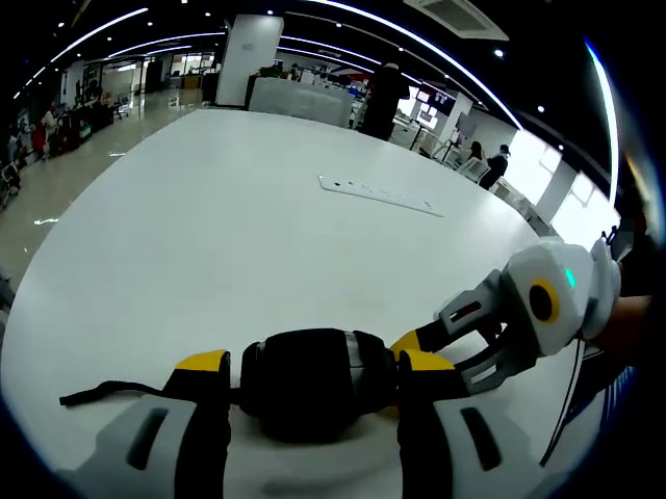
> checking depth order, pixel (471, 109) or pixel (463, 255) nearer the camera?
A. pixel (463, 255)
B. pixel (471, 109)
A.
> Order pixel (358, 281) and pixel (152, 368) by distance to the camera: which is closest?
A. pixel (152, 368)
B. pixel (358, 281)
A.
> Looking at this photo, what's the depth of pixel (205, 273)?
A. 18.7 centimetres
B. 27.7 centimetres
A.
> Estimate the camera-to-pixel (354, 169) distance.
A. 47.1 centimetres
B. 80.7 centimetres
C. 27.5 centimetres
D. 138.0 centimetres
A.
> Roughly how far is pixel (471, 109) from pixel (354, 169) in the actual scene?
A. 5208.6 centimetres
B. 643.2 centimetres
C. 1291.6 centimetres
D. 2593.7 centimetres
B.
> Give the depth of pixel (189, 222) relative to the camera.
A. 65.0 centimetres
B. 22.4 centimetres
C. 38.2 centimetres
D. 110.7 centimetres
B.
